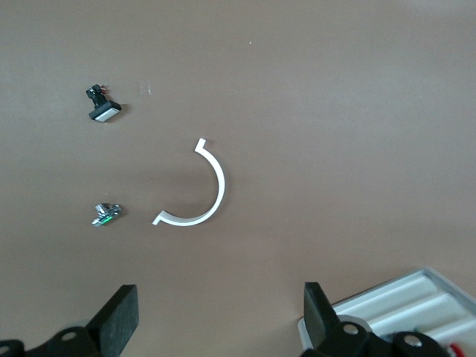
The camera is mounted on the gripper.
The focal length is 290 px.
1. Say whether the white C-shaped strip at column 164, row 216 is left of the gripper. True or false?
true
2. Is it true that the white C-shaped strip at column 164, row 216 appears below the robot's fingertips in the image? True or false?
false
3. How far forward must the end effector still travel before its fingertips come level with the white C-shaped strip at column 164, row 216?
15.9in
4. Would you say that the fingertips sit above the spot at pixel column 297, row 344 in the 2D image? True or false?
true
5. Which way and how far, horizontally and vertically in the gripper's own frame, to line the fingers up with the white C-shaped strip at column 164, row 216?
5.5in to the left, then 1.6in down
